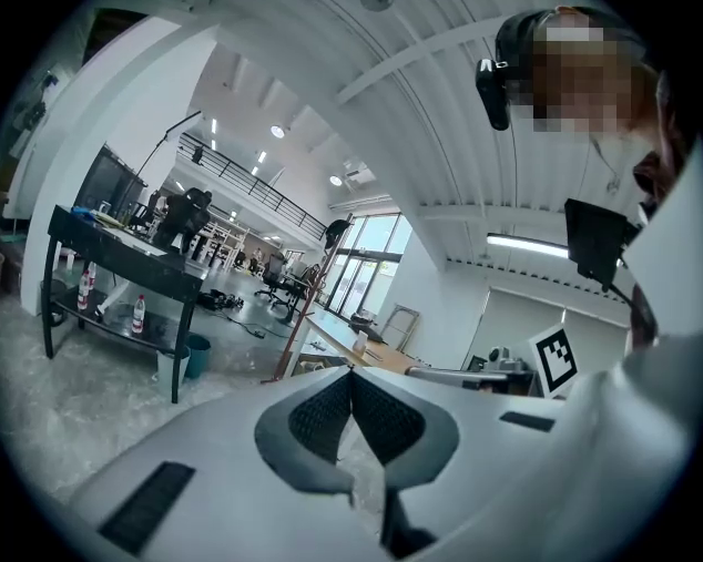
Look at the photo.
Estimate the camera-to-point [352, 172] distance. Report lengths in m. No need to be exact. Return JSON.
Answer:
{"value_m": 5.4}
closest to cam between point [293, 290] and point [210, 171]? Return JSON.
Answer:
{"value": "point [293, 290]"}
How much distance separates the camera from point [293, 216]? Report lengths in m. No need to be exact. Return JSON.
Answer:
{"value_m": 6.6}
